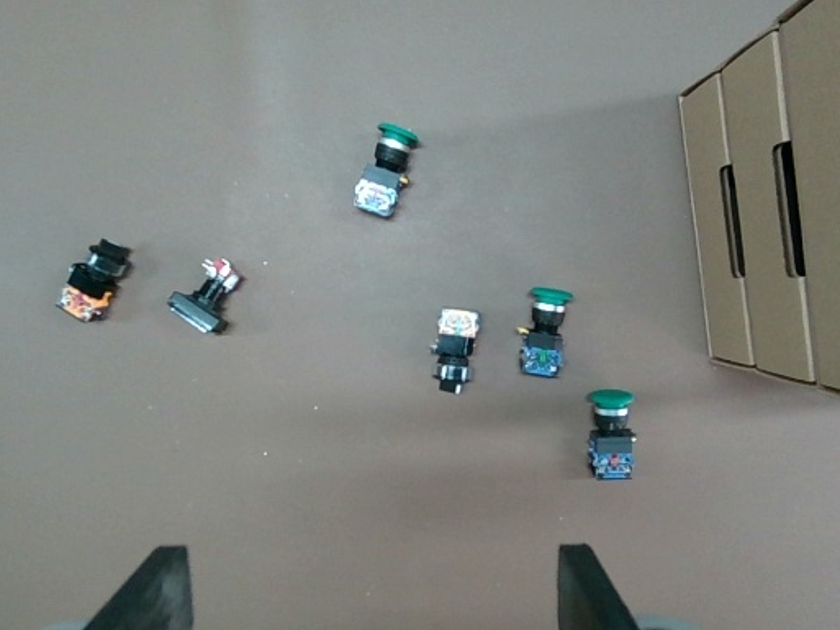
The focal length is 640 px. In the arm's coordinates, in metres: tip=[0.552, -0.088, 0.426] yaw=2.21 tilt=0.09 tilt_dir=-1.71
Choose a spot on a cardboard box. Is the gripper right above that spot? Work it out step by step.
Cardboard box: at (819, 185)
Where the gripper would land: (429, 376)
Offset right in the image ≈ 0.245 m
Offset up in the image ≈ 0.138 m
Image right, in the arm's axes = (cos(yaw), sin(yaw)) = (cos(2.21), sin(2.21)) = (-0.597, 0.803)
Image up, in the arm's axes = (-sin(yaw), cos(yaw)) = (-0.803, -0.597)
Move = offset right × image right + offset up × image up = 0.245 × (-0.597, 0.803) + 0.138 × (-0.803, -0.597) = (-0.257, 0.114) m
Goal = tip + move = (0.552, -0.088) + (-0.257, 0.114) = (0.295, 0.026) m
Distance to move = √((-0.257)² + 0.114²) = 0.281 m
Lined up (within 0.02 m)? 0.281 ≥ 0.02, so no
